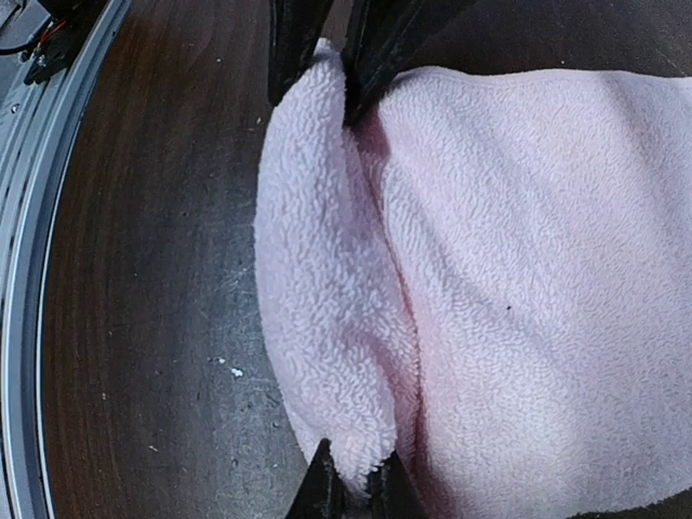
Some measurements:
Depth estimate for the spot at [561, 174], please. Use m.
0.105 m
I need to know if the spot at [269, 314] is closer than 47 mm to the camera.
nope
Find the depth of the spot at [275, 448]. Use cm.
10.9 cm
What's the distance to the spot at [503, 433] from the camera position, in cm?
8.4 cm
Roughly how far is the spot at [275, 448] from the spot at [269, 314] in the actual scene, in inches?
2.2 in
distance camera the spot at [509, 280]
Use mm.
98 mm
